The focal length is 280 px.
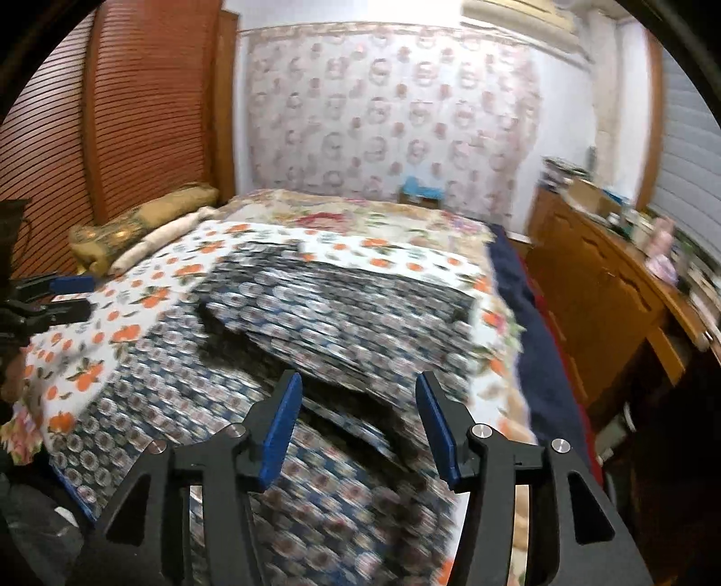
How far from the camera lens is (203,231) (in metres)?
0.493

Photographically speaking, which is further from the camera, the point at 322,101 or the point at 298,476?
the point at 322,101

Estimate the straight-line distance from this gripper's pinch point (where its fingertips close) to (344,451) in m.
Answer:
0.086

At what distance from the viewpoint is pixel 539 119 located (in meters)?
1.417

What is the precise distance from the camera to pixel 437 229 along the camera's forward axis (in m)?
1.259

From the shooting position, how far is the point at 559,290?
1.371m

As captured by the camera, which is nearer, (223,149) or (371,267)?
(371,267)

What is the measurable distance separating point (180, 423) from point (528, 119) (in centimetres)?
241.5

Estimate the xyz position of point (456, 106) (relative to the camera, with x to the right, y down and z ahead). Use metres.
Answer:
(0.714, -1.464, 1.565)

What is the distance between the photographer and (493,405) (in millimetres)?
214

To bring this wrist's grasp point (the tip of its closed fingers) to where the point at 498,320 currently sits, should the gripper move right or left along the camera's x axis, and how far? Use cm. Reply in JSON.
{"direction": "right", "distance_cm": 16.4}

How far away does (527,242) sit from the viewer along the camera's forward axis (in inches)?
74.03

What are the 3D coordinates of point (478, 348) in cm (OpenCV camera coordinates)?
(12.2, 4.2, 26.5)

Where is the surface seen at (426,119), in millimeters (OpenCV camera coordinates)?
(504, -1387, 1692)

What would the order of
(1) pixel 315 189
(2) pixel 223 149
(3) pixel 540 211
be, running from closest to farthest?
(2) pixel 223 149, (3) pixel 540 211, (1) pixel 315 189

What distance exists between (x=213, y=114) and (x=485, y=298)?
5.047 ft

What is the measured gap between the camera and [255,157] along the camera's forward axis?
2.100m

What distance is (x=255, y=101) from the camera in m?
1.779

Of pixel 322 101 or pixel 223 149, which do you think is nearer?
pixel 223 149

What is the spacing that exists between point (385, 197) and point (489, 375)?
6.926ft

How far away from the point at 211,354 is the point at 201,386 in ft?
0.128

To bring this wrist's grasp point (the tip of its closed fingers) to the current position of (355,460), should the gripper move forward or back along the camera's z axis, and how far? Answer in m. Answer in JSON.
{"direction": "forward", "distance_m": 0.047}

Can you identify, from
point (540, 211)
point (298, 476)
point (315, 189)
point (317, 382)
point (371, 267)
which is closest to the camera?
point (298, 476)

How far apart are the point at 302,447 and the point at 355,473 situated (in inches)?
1.67

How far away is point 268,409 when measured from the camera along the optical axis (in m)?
0.090

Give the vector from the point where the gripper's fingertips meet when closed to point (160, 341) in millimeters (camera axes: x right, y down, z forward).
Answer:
(-219, 1, 120)

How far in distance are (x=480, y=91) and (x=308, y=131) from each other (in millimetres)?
1382
